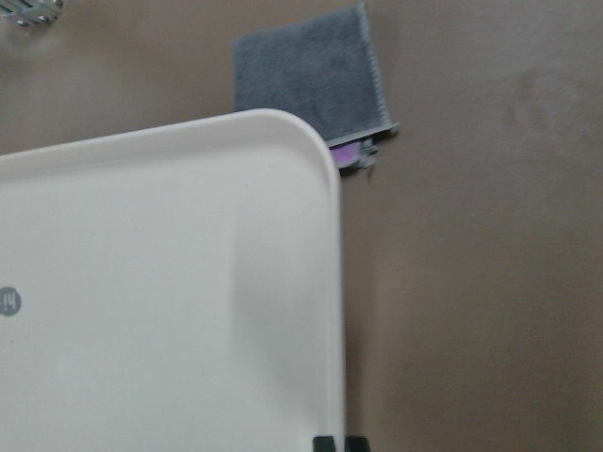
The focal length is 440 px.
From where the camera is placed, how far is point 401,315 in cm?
29.2

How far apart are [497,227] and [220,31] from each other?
0.290 metres

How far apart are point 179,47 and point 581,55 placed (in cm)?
32.8

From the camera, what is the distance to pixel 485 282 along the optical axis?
0.274 metres

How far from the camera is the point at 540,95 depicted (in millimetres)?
276

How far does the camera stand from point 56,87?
0.477 metres

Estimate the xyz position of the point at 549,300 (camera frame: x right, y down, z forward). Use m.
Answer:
(0.147, 0.045, 0.259)

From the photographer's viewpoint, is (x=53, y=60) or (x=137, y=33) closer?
(x=137, y=33)

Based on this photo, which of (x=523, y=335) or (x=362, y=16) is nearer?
(x=523, y=335)

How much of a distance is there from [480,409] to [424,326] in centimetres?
5.8

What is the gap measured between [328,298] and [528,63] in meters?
0.220

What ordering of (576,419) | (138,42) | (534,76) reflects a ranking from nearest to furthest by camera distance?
1. (576,419)
2. (534,76)
3. (138,42)

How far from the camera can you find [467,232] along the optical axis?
283mm

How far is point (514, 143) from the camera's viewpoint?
278 mm

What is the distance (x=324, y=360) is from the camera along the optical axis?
0.194m

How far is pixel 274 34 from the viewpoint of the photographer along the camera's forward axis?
1.180ft

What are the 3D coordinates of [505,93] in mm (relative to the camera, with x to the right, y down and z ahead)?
(133, -86, 285)

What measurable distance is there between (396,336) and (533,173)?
136 millimetres

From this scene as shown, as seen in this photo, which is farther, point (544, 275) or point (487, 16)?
point (487, 16)

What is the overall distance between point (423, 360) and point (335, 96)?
194 millimetres

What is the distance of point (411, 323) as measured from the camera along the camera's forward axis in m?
0.289

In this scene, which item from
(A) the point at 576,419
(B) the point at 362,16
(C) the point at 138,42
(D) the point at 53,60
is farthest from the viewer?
(D) the point at 53,60

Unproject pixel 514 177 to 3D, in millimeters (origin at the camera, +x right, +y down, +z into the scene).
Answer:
(134, -30, 276)
